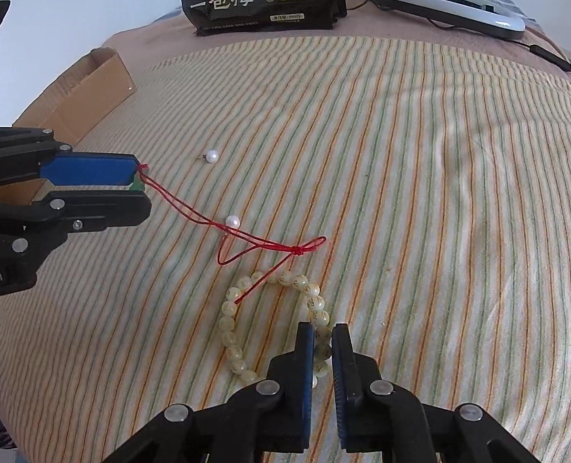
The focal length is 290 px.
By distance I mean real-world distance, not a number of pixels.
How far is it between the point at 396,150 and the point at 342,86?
8.4cm

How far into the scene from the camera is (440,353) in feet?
0.363

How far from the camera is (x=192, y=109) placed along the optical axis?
0.802 ft

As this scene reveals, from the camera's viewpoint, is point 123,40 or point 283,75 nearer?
point 283,75

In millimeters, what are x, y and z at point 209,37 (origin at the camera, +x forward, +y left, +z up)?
(363, 123, 294)

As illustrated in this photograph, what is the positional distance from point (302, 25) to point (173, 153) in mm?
247

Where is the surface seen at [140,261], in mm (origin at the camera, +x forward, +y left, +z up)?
(170, 93, -18)

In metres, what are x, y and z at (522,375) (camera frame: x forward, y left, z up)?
(0.092, -0.111, -0.067)

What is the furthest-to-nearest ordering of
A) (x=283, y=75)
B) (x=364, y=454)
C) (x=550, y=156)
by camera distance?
(x=283, y=75) → (x=550, y=156) → (x=364, y=454)

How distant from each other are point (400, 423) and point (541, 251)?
13.9cm

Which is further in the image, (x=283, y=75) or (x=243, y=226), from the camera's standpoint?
(x=283, y=75)

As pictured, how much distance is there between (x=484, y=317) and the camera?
0.370 feet

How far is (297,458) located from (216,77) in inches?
12.56

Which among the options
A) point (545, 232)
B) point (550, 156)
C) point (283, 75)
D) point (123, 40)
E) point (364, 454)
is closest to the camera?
point (364, 454)

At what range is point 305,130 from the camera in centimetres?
19.7

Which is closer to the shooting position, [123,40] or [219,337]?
[219,337]

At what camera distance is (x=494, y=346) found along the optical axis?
0.104m

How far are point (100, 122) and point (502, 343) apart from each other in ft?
1.418

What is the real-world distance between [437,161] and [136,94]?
0.344m

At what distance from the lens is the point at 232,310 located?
143 millimetres

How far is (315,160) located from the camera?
0.181 meters

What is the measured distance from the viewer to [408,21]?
0.294 meters

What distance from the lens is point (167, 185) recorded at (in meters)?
0.198
